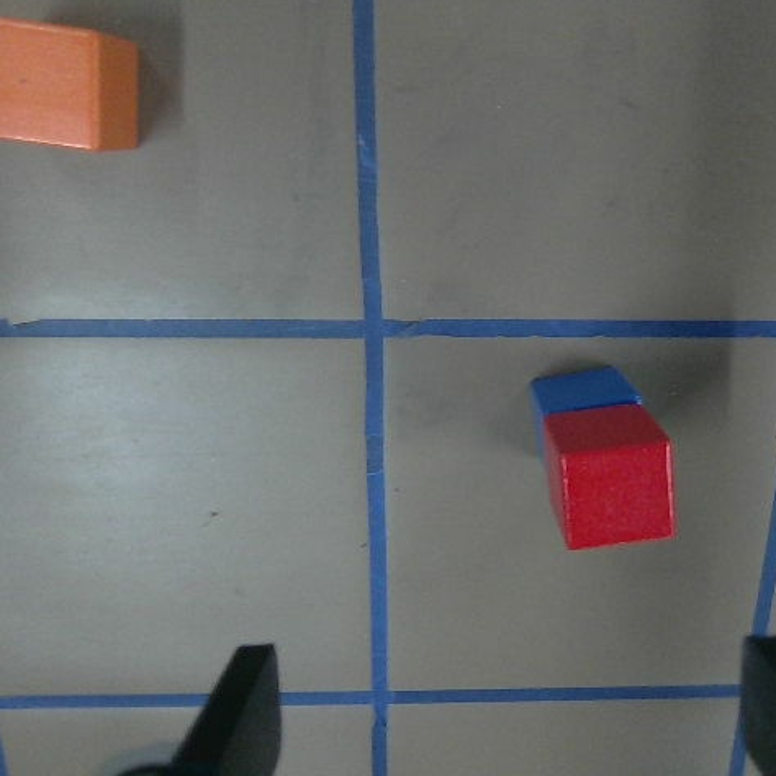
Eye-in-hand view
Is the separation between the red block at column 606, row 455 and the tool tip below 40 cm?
Yep
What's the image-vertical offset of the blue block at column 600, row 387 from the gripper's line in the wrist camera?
Up by 3.0 cm
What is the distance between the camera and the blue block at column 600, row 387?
Around 39.0 cm
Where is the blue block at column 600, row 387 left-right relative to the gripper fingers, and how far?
Right by 6.5 cm
